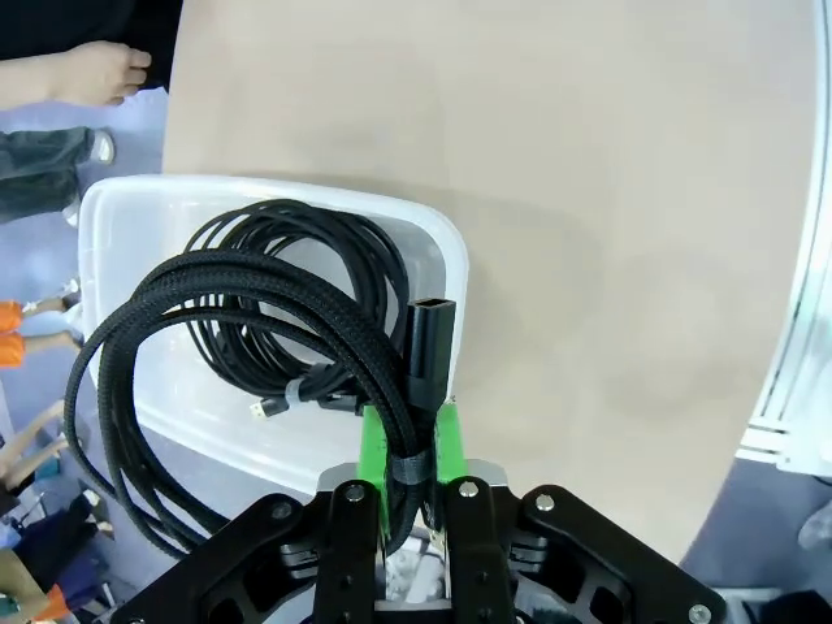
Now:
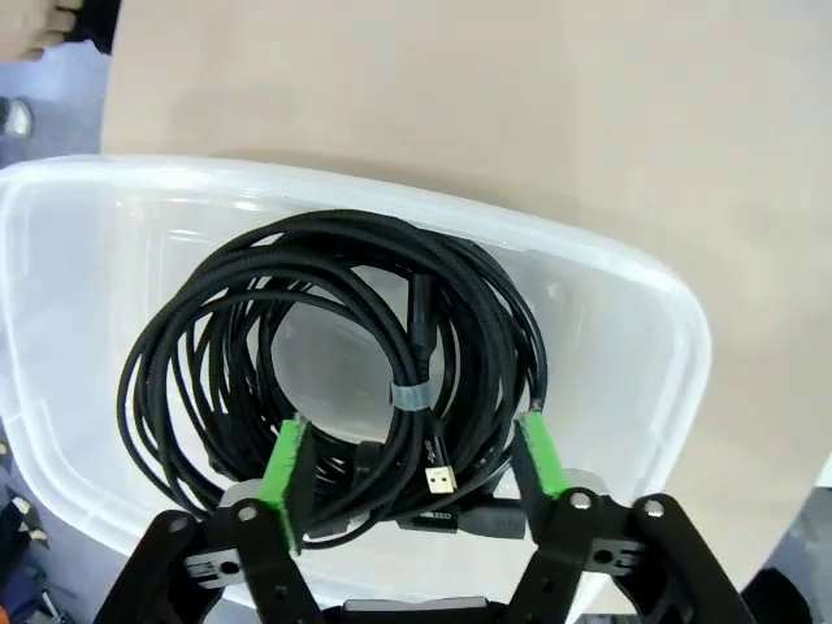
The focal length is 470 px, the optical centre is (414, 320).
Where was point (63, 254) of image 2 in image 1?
[134, 235]
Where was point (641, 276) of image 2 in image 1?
[406, 213]
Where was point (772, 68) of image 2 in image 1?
[615, 61]
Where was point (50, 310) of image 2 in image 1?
[124, 269]
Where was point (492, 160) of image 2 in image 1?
[393, 165]
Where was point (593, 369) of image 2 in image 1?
[480, 311]
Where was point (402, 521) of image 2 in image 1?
[322, 401]
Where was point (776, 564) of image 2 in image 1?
[814, 582]
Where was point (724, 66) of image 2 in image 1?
[566, 70]
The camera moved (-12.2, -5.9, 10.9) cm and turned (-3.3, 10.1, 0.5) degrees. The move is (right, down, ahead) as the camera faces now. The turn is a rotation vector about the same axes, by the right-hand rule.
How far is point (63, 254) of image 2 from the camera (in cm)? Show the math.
In image 1: (134, 235)
Lens distortion: too large to triangulate
Depth ≈ 21.7 cm
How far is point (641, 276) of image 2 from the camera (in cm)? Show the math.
In image 1: (406, 213)
Lens distortion: too large to triangulate
Depth ≈ 13.9 cm
